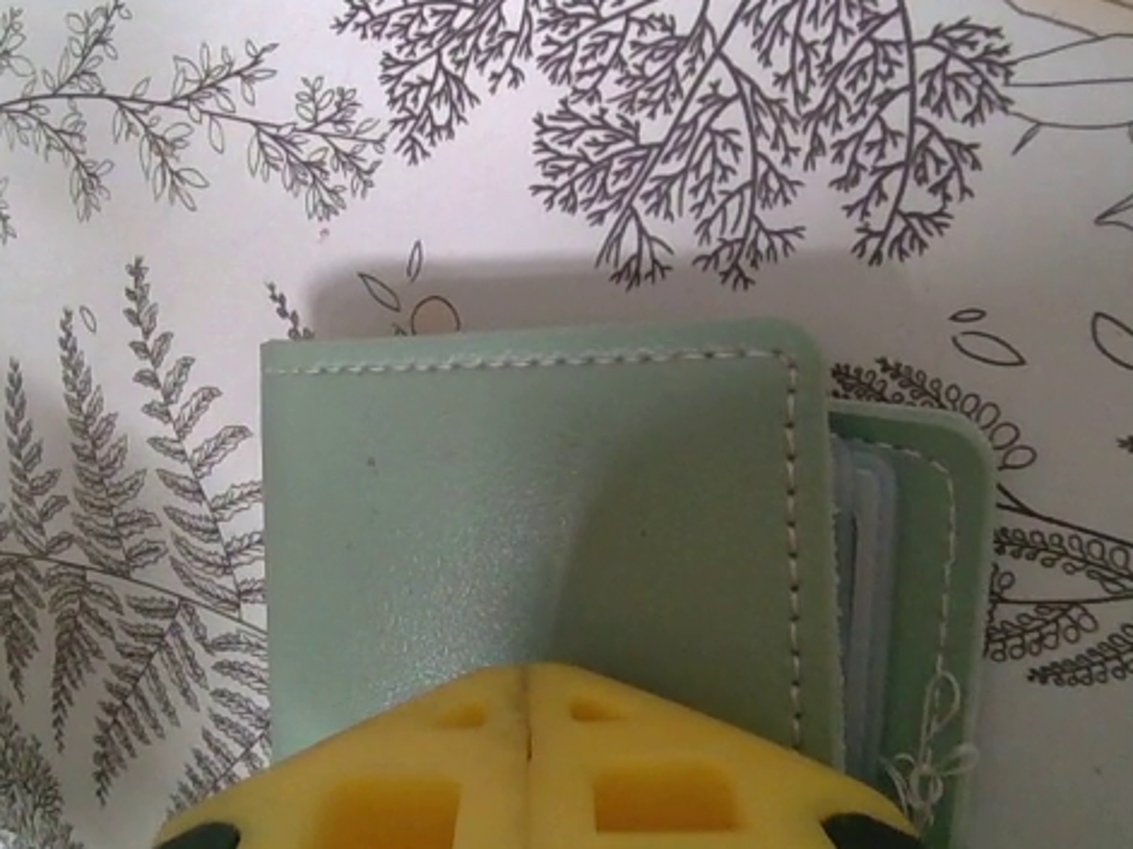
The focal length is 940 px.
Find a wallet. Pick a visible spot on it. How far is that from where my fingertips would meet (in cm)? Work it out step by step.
Where the fingertips would meet: pixel (528, 710), depth ≈ 9.3 cm
Wallet: pixel (650, 508), depth ≈ 9.2 cm
Ahead = object depth - fingertip depth = 9.2 - 9.3 = -0.1 cm
Right of the fingertips ≈ 1.2 cm
Down from the fingertips ≈ -2.0 cm
Total distance = √(ahead² + right² + down²) = √((-0.1)² + 1.2² + (-2.0)²) = 2.3 cm
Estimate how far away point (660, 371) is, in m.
0.09
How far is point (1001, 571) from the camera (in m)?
0.09
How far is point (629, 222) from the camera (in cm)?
10.3
